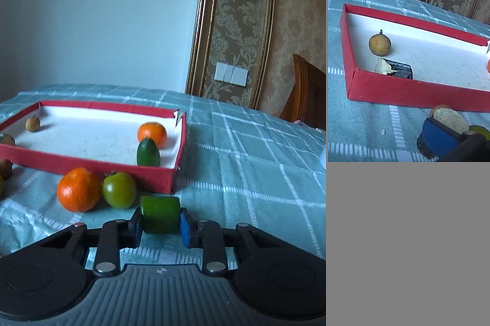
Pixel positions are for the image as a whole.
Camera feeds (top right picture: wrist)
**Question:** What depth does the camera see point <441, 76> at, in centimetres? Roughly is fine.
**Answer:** 31 cm

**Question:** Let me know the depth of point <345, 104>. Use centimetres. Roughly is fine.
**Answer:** 20 cm

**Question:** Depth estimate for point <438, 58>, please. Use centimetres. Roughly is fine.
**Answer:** 35 cm

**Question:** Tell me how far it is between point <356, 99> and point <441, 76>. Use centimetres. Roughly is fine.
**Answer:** 14 cm

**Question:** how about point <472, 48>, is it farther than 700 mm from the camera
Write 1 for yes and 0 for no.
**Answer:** 0

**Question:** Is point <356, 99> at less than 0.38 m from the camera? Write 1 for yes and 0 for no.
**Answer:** 1

